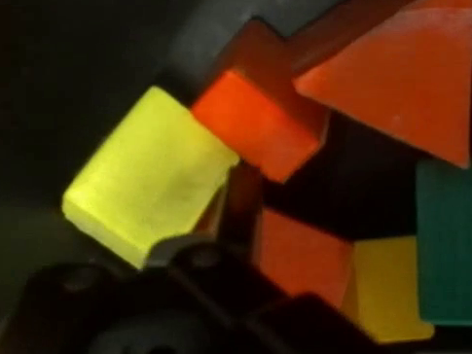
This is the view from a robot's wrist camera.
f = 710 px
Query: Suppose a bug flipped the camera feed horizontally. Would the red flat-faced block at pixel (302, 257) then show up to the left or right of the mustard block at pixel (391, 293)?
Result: Right
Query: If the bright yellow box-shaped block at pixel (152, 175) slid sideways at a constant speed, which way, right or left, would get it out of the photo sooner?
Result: Left
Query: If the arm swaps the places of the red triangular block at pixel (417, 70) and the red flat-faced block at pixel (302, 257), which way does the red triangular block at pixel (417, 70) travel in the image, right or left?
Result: Left
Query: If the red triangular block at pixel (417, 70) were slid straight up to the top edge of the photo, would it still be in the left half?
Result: No
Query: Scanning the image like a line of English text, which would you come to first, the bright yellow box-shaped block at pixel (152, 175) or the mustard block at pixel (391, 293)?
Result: The bright yellow box-shaped block
